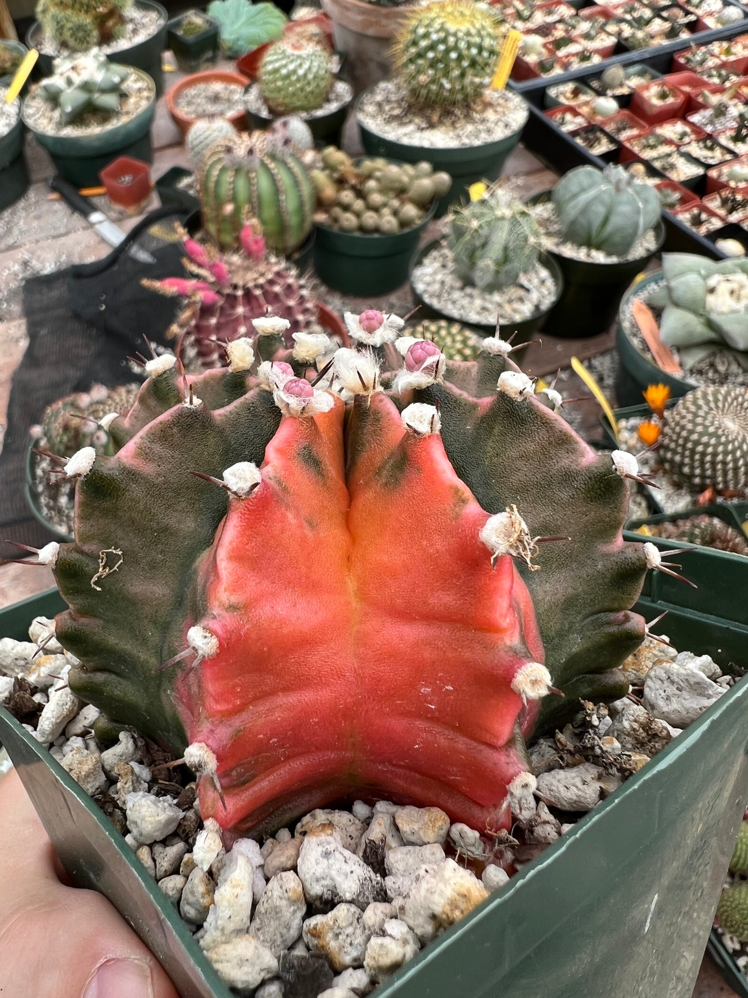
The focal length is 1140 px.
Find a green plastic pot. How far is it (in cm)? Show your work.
Pixel: (446, 160)
Endpoints: (362, 142), (502, 168)
Size in the image = sqrt((502 - 362)^2 + (168 - 142)^2) = 142 px
True size ≈ 12.7 cm
Depth = focal length * true size / size in the image = 1140 * 12.7 / 142 = 102.0 cm
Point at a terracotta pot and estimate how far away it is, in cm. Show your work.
Pixel: (204, 78)
Endpoints: (166, 103), (245, 86)
Size in the image = sqrt((245 - 166)^2 + (103 - 86)^2) = 81 px
True size ≈ 8.0 cm
Depth = focal length * true size / size in the image = 1140 * 8.0 / 81 = 112.6 cm
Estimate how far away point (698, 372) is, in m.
0.88
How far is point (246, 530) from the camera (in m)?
0.47
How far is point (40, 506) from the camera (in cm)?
78.7
